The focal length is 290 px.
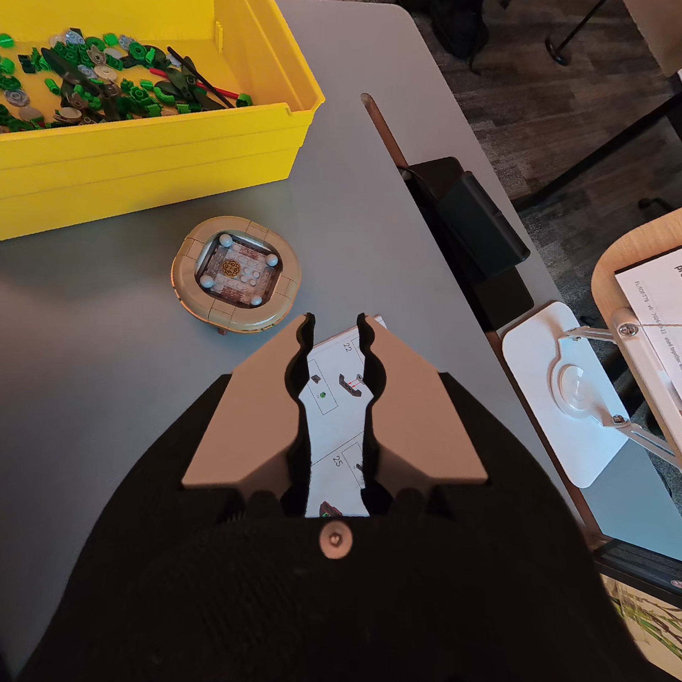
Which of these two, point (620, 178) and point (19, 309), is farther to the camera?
point (620, 178)

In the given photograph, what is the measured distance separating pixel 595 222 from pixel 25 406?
256.8 cm

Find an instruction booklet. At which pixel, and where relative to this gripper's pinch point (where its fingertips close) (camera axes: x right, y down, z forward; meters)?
(332, 398), offset (-0.007, 0.072, 0.138)

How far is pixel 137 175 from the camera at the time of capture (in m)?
0.224

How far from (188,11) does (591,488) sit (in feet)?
2.420

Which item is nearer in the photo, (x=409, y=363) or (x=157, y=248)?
(x=409, y=363)

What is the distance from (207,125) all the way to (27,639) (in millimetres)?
372

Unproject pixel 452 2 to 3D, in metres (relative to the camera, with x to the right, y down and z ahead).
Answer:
(0.600, -1.829, 1.547)

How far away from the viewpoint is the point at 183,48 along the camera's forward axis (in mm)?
315

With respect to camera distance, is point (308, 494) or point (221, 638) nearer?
point (221, 638)

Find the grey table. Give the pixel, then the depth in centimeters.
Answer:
[92, 369], 23.1 centimeters

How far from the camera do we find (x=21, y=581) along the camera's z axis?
194mm

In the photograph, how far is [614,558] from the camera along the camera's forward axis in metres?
0.312

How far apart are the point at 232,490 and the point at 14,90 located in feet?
1.332

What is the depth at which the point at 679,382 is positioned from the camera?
0.242 meters

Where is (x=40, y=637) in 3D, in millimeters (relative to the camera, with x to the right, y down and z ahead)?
(-201, 198, 191)

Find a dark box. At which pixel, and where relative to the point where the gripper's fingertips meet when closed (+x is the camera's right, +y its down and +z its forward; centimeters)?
[476,228], offset (17.3, -12.9, 21.0)

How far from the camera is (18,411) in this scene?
212 mm

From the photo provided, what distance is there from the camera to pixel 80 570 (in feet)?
0.165

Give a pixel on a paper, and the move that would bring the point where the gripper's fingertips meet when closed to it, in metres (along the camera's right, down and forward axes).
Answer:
(649, 295), offset (0.259, -0.025, 0.085)

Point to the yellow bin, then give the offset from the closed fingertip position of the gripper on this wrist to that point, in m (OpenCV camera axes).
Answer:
(147,155), offset (-0.140, -0.123, 0.057)

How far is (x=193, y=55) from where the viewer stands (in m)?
0.317
